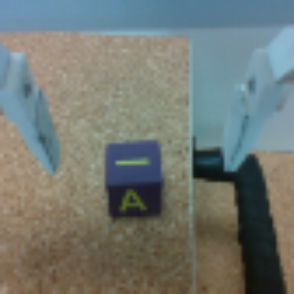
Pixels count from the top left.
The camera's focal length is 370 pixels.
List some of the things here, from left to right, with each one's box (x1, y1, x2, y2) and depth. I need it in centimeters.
- purple cube: [105, 140, 164, 217], 22.0 cm
- black handle: [192, 147, 287, 294], 28.7 cm

